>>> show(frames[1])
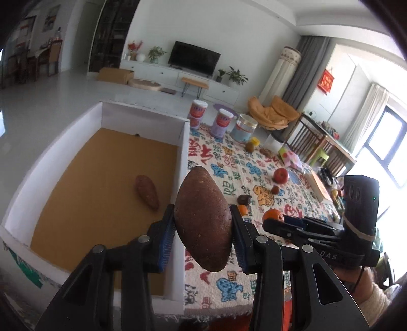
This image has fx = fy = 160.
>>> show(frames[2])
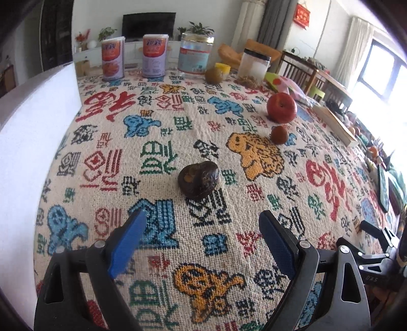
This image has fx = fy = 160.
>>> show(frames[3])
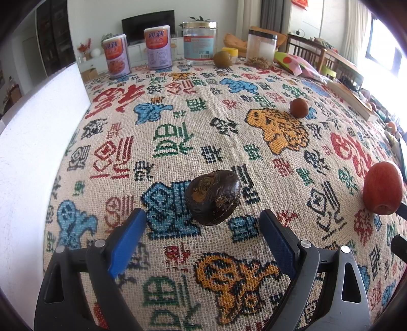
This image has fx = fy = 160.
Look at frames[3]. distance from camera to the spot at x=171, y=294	8.0 centimeters
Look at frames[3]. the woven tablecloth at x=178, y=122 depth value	18.9 centimeters
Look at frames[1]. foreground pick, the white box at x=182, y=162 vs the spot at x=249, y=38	the white box at x=182, y=162
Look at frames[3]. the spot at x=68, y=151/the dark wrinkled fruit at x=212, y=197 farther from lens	the spot at x=68, y=151
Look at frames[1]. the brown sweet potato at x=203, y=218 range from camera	9.3 centimeters
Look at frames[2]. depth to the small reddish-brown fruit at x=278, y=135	23.4 centimeters
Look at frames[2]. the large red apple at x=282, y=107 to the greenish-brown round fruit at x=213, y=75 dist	19.1 centimeters
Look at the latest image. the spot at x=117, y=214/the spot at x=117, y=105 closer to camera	the spot at x=117, y=214
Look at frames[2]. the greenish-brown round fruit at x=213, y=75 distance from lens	34.8 centimeters
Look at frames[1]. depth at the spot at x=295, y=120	226.1 centimeters
